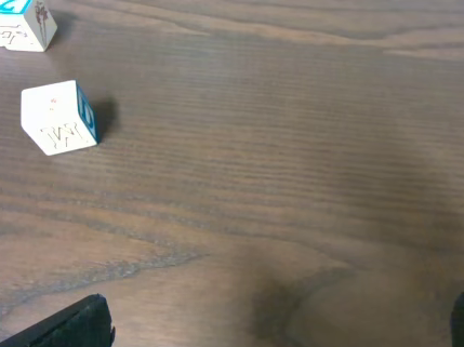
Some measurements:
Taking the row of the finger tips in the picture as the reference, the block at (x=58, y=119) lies above it.
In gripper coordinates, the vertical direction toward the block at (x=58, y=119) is up.
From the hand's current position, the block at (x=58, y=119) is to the left.
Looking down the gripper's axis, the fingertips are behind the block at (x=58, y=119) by 123 millimetres.
